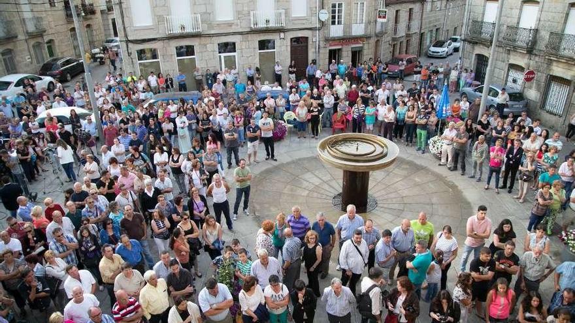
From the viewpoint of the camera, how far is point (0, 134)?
15344mm

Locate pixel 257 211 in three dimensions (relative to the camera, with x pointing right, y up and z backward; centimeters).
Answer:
(-87, -142, -1200)

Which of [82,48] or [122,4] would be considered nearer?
[82,48]

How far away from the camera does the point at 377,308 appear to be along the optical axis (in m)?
7.02

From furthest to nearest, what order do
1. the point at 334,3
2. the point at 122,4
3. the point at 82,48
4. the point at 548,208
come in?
the point at 334,3
the point at 122,4
the point at 82,48
the point at 548,208

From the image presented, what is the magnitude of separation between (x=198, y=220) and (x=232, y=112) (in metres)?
6.35

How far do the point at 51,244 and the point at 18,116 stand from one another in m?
14.1

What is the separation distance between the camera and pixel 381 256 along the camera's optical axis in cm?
829

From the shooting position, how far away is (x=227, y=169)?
14633mm

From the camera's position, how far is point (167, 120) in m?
15.4

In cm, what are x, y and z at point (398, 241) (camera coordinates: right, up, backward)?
(223, -161, -838)

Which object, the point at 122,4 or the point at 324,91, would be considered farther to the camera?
the point at 122,4

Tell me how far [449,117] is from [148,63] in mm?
17110

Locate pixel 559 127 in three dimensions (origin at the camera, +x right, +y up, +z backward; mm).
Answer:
(12157, 1518, -18688)

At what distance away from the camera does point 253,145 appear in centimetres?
1450

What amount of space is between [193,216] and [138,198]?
180 centimetres

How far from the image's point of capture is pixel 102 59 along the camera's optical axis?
118 feet

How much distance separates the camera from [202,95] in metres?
18.9

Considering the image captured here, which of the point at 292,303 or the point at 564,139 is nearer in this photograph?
the point at 292,303

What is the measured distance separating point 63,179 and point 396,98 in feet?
43.7

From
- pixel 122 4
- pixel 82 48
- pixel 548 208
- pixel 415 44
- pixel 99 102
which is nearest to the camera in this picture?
pixel 548 208

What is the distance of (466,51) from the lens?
82.8 feet

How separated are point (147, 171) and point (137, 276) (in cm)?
516
